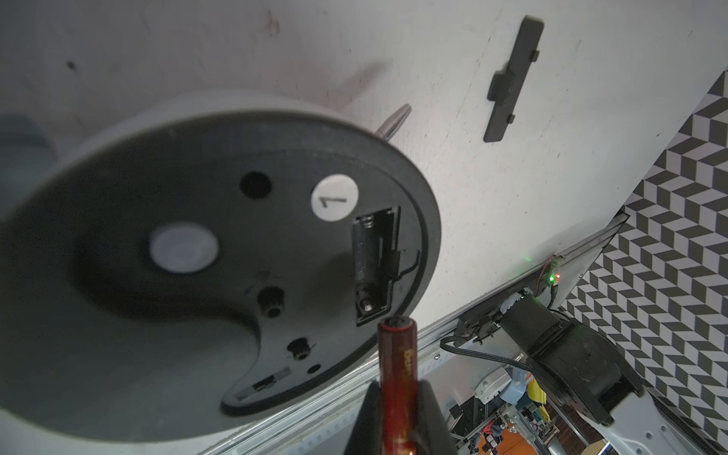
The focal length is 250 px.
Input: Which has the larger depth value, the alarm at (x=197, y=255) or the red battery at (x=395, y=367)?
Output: red battery
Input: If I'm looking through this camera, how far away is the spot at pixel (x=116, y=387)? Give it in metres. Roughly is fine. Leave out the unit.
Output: 0.06
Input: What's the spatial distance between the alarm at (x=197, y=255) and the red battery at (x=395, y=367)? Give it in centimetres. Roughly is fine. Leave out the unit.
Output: 6
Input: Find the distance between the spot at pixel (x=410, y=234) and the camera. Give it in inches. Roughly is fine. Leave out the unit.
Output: 4
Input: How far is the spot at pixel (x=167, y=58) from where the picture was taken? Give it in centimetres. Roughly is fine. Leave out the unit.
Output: 7
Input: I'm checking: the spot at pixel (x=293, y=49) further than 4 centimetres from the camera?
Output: Yes
